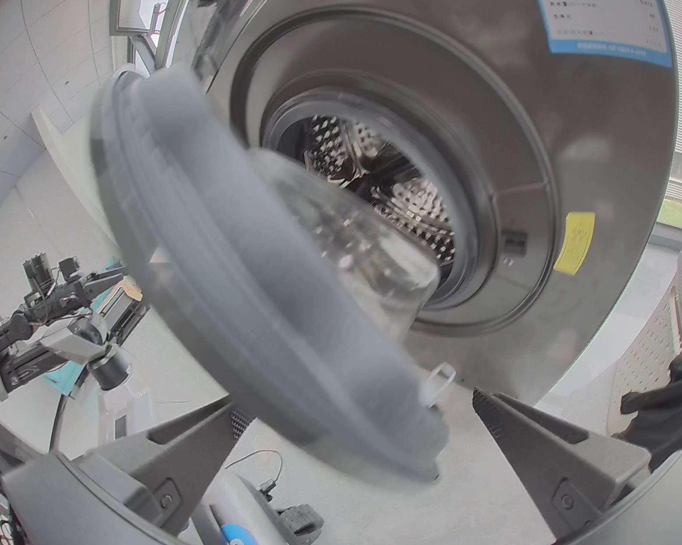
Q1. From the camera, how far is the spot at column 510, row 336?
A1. 9.1in

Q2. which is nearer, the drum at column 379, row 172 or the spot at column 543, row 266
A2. the spot at column 543, row 266

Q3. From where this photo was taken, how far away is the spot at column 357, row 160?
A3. 23.2in

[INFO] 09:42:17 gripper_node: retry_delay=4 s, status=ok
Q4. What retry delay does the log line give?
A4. 4 s

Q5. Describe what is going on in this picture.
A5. A gripper with two dark grey fingers is in front of a silver front-loading washing machine, whose round door has swung away from the metal drum. Other robotic equipment is visible on the left, and the room has pale walls and a light floor.

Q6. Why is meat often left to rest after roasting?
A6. Resting lets the juices settle back through the meat, so less runs out when it is cut.

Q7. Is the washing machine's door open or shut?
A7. The washing machine's door is open.

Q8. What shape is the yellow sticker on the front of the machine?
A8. The yellow sticker is roughly rectangular.

